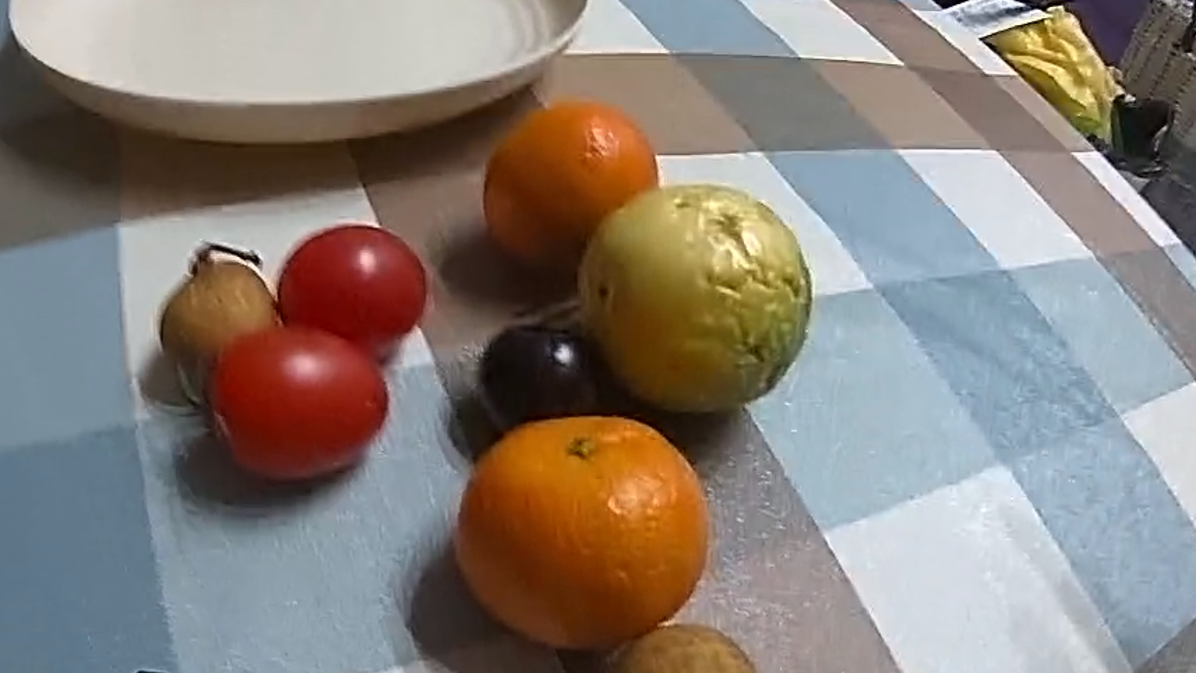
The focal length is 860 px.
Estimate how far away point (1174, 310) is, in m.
0.279
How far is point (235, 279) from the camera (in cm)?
16.0
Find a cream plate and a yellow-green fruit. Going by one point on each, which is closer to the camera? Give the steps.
Cream plate: pixel (288, 45), depth: about 25.3 cm
Yellow-green fruit: pixel (691, 278), depth: about 15.6 cm
Depths: 15.6 < 25.3
Answer: yellow-green fruit
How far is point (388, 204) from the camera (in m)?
0.217
